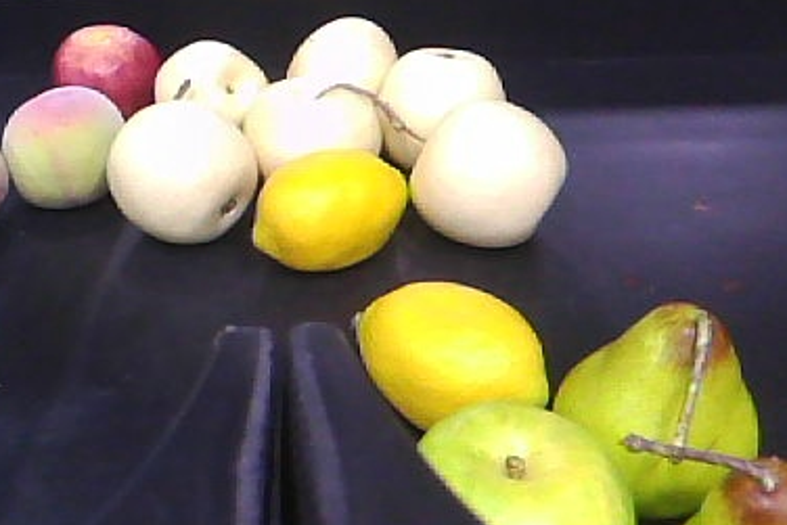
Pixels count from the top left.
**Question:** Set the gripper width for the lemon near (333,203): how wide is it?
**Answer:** 8.1 cm

